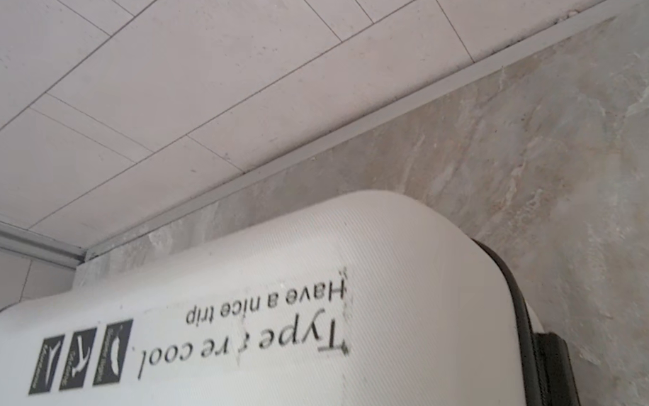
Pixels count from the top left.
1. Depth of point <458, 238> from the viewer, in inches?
7.6 in.
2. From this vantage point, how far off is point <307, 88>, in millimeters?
539 mm.
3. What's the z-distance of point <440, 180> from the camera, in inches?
16.9 in.
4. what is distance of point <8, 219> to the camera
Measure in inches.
33.0 in.
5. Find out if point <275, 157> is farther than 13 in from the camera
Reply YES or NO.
YES.
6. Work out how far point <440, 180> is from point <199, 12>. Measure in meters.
0.259 m.
